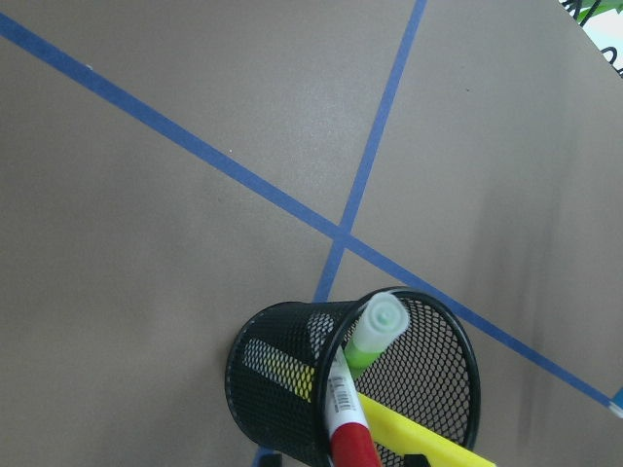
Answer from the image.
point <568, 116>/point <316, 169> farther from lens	point <568, 116>
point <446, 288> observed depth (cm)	34.2
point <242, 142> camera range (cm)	26.9
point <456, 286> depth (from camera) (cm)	34.8
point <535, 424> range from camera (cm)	37.5
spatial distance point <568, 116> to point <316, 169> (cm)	34.0
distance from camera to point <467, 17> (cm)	40.9
